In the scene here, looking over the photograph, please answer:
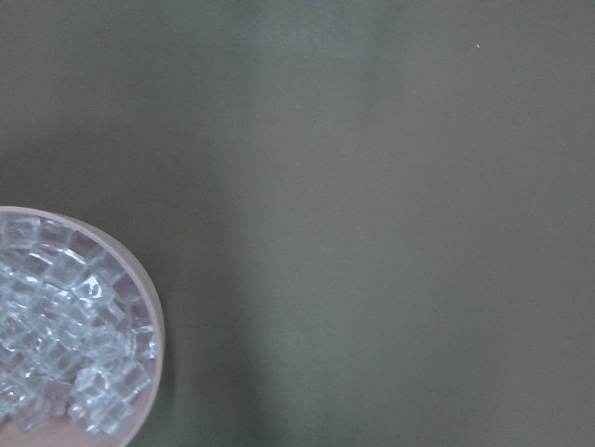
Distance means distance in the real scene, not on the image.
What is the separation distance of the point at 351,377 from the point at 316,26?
0.318 metres

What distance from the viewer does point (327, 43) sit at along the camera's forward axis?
0.370 meters

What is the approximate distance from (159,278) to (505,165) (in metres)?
0.328

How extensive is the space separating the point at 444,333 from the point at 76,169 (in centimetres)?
36.4

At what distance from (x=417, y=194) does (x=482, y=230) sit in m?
0.070

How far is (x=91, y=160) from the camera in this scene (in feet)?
1.222

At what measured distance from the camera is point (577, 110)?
1.265 ft

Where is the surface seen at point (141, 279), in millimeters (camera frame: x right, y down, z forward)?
(-109, 40, 300)

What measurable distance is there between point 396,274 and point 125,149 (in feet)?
0.873

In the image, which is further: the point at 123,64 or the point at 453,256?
the point at 453,256

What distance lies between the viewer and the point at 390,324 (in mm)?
401

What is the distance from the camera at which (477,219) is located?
0.393 meters

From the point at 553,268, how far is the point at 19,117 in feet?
1.629

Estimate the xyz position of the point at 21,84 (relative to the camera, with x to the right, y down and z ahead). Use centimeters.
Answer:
(-23.4, -11.7, 36.2)

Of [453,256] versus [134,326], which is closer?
[134,326]

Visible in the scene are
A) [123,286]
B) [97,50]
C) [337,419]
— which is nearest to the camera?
[123,286]

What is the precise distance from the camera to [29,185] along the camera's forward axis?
0.372 m

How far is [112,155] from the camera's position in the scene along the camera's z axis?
37.3cm

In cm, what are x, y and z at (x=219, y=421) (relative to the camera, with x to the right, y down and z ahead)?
(-7.4, 18.7, 40.5)

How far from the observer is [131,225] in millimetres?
381

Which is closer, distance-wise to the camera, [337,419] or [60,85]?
[60,85]

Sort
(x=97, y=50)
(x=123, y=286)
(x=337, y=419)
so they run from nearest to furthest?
(x=123, y=286), (x=97, y=50), (x=337, y=419)

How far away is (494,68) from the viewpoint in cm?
37.8
